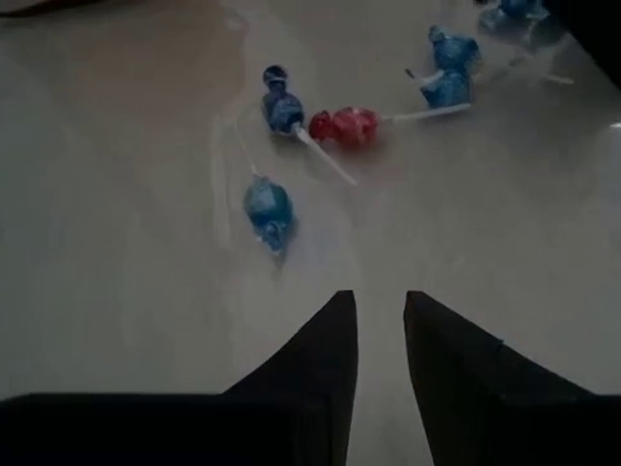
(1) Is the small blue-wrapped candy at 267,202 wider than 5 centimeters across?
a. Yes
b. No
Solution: b.
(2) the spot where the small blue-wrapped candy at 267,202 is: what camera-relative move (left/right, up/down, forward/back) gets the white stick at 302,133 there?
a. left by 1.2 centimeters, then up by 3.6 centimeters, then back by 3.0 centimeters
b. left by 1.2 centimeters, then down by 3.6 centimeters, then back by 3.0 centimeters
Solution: b.
